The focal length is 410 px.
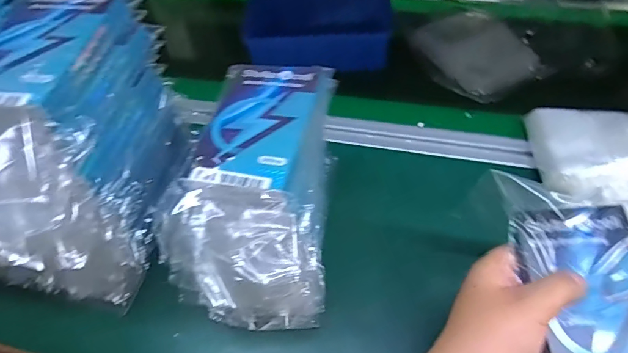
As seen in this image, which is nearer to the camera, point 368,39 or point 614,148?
point 614,148

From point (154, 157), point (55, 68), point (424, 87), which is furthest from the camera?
point (424, 87)

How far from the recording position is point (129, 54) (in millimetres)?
343

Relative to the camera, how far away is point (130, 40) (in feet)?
1.12

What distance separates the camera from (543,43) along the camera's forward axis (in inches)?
23.40

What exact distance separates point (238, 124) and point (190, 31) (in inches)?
30.21

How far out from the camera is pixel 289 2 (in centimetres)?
63.4

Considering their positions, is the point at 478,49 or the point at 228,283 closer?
the point at 228,283

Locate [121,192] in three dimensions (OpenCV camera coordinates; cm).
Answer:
(-16.6, 1.3, 35.2)

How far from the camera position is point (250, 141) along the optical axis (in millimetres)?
306

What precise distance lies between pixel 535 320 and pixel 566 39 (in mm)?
480

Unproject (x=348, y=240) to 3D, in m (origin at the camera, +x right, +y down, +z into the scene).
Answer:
(0.034, 0.063, 0.407)

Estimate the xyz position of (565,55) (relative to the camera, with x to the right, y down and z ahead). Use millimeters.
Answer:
(354, -171, 576)

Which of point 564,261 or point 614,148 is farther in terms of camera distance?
point 614,148

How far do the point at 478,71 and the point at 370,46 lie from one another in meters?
0.14

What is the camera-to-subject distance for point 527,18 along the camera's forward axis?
1.961 ft

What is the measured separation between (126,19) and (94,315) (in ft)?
0.87

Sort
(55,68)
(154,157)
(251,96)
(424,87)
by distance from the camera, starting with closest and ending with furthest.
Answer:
(55,68), (251,96), (154,157), (424,87)

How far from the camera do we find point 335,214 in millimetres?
420

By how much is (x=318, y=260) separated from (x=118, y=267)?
176 mm

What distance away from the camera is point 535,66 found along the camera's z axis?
1.810 feet

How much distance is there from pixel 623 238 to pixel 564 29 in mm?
389

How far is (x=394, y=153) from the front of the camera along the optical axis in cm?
49.1
